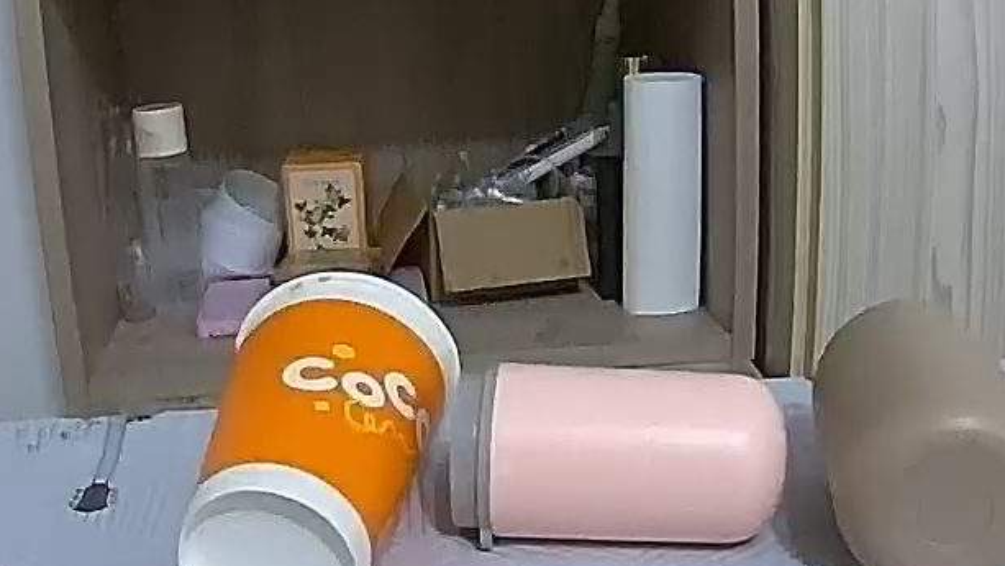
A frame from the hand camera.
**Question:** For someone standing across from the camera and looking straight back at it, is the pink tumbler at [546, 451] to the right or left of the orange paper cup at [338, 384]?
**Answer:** left

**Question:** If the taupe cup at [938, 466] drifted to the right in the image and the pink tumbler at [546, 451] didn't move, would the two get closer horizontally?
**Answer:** no

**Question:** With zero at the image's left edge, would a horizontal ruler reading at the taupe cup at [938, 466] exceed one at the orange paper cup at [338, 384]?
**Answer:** yes

